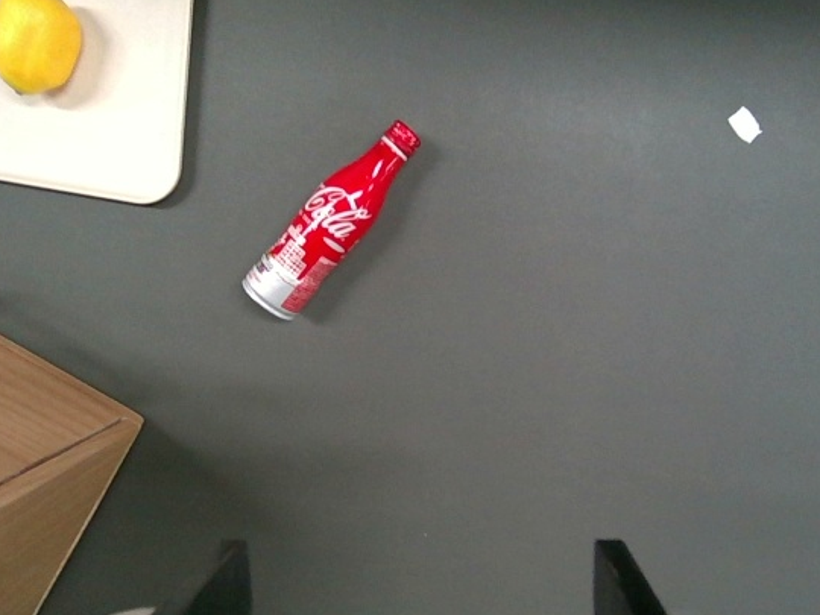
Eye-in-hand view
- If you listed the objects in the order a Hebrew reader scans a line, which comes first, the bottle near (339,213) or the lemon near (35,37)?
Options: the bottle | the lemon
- the bottle
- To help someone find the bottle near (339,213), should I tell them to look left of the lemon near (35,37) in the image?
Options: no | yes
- no
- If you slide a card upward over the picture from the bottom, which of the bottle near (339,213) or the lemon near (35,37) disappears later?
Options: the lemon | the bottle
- the lemon
